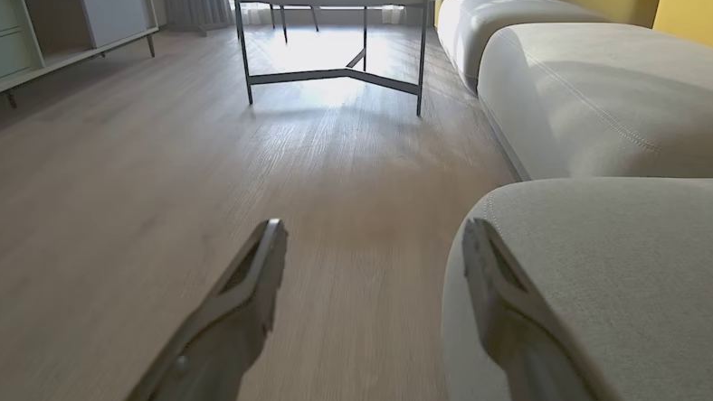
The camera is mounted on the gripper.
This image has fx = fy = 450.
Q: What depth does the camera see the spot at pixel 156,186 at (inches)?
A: 49.9 in
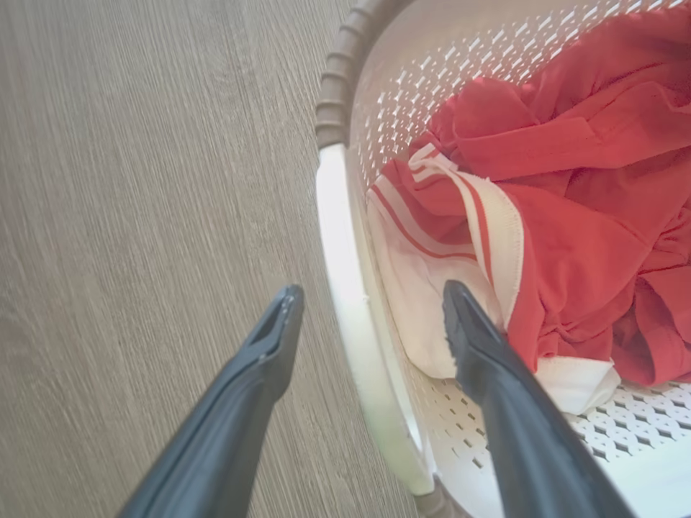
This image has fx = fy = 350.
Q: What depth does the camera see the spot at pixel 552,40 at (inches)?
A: 6.5 in
